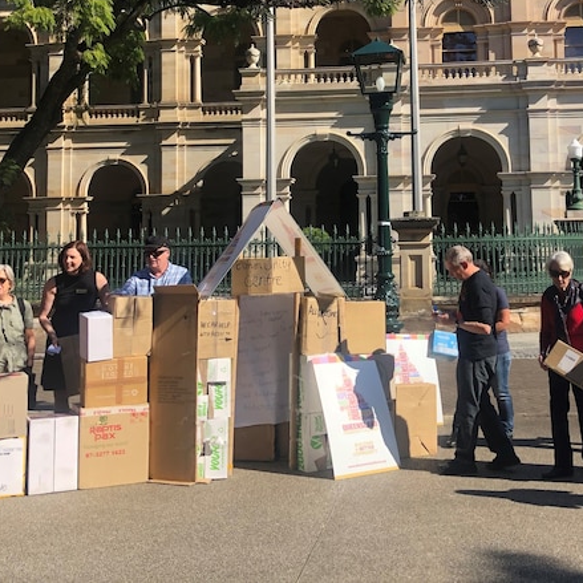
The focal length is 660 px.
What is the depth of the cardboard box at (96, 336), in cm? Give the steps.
Edges: (96, 310), (96, 361)
Physical size ≈ 37.8 cm
Size in pixels = 361 − 310 = 51 px
Distance = focal length × physical size ÷ size in pixels = 660 × 37.8 ÷ 51 = 489.2 cm
